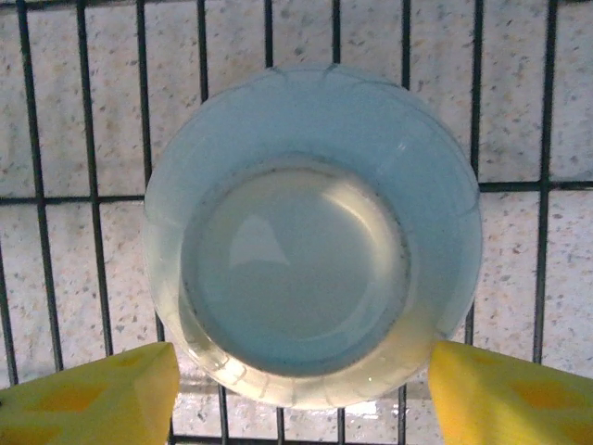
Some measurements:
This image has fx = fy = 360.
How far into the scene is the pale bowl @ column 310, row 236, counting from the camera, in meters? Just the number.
0.078
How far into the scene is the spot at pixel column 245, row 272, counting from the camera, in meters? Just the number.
0.079
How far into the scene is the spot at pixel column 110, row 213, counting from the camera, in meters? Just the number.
0.178
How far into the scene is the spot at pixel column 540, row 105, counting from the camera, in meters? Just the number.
0.152
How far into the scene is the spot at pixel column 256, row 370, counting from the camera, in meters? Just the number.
0.082
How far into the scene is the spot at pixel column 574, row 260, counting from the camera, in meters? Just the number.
0.156
